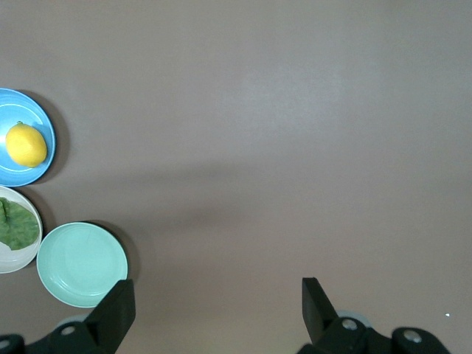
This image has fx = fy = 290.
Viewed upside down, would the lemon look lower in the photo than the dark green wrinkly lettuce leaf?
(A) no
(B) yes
B
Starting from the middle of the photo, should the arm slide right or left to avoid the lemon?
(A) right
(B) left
A
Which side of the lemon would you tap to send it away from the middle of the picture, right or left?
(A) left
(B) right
B
